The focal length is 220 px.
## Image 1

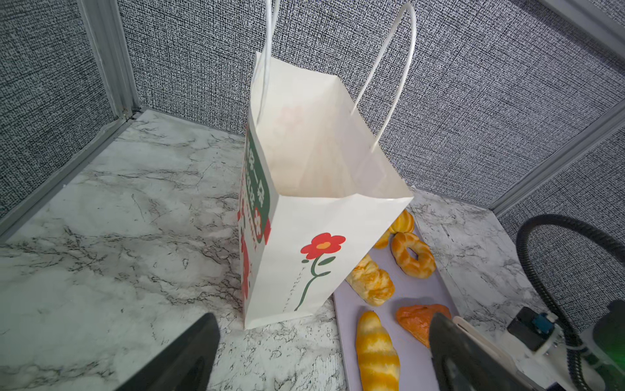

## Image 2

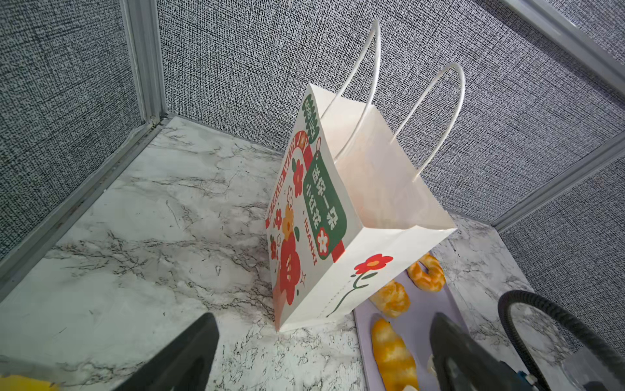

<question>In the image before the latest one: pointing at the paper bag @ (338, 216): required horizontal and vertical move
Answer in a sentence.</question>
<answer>The gripper is lined up with the paper bag @ (338, 216) once it moves 0.014m right and 0.005m up.</answer>
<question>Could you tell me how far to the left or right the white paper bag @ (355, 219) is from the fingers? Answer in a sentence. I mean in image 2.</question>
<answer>The lateral move that lines the hand up with the white paper bag @ (355, 219) is 0.028m right.</answer>
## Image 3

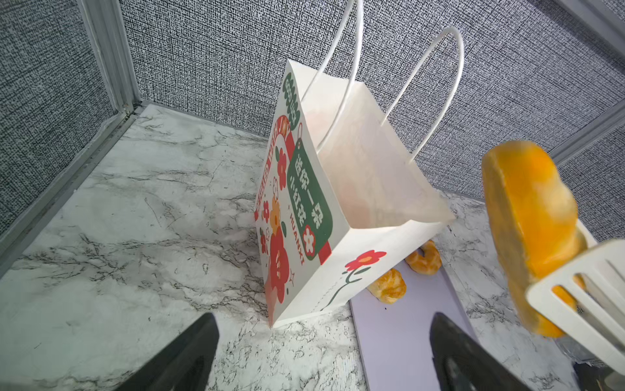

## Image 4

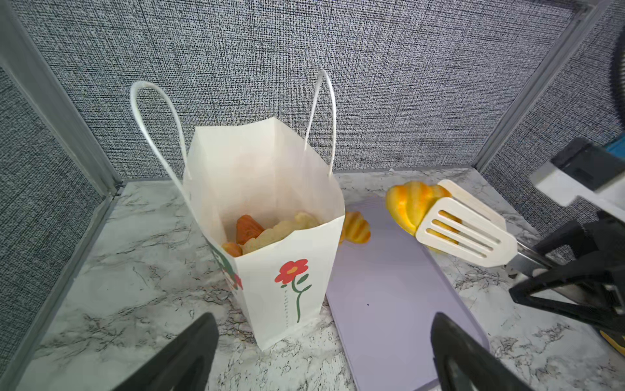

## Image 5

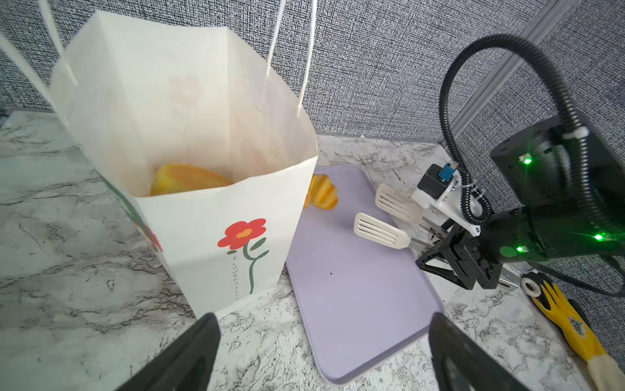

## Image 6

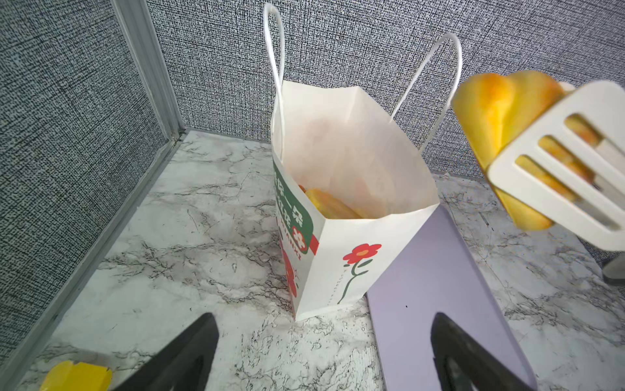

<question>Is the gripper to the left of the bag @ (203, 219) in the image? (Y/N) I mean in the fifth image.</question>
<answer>N</answer>
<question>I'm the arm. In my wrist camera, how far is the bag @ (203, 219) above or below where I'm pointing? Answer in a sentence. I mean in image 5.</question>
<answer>The end-effector-frame vertical offset from the gripper line to the bag @ (203, 219) comes out to 0.016m up.</answer>
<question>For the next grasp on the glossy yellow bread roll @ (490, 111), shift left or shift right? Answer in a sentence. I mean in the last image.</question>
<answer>The lateral correction needed for the glossy yellow bread roll @ (490, 111) is to the right.</answer>
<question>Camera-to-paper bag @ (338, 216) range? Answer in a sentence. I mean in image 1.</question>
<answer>In camera coordinates, the paper bag @ (338, 216) has a depth of 0.160m.</answer>
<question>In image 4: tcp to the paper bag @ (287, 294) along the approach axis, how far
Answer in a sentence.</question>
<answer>Ignoring sideways offset, the paper bag @ (287, 294) is ahead of the fingertips along the tool axis by 0.120m.</answer>
